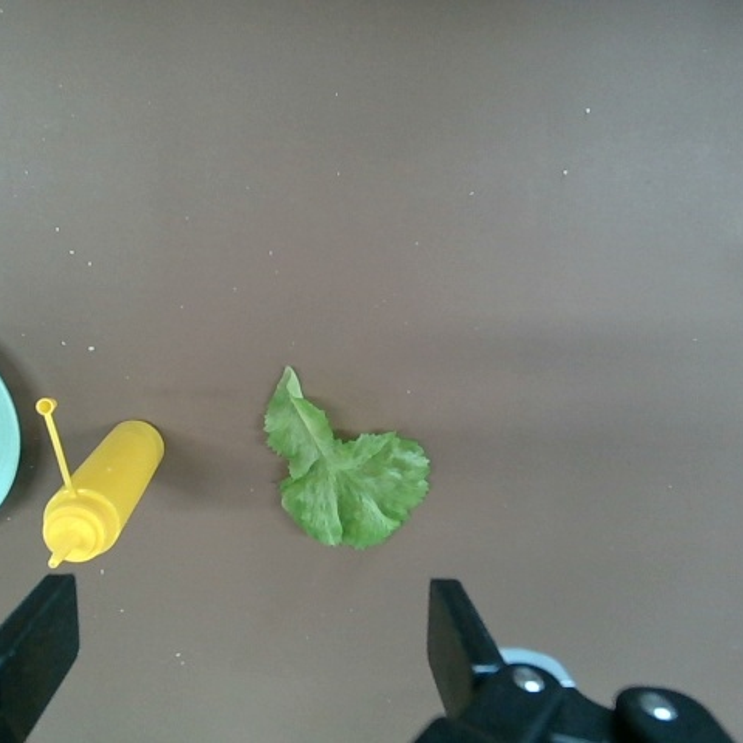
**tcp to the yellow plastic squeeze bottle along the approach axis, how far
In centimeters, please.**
Still 18.8 centimetres.

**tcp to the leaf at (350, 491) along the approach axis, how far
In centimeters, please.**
Still 33.2 centimetres.

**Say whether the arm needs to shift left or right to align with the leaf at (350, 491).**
Right, as far as I can tell.

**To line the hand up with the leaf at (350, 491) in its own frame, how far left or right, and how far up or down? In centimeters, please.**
Move 5.8 centimetres to the right and 7.8 centimetres down.

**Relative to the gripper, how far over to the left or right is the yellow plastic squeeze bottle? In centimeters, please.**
Should be 11.4 centimetres to the left.

